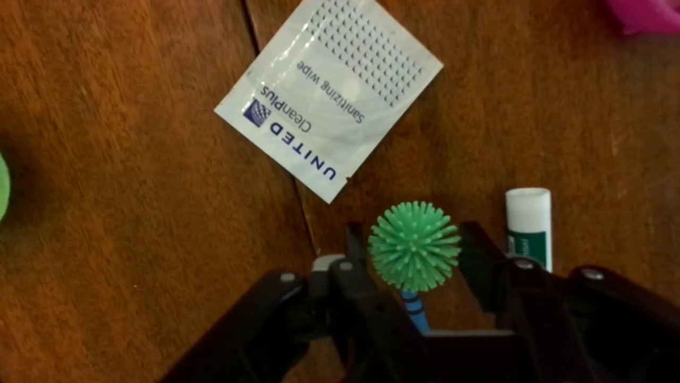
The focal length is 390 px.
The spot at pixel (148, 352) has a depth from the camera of 19.0 centimeters.
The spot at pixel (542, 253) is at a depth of 17.6 centimeters.
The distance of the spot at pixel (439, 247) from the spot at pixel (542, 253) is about 5.2 centimeters.
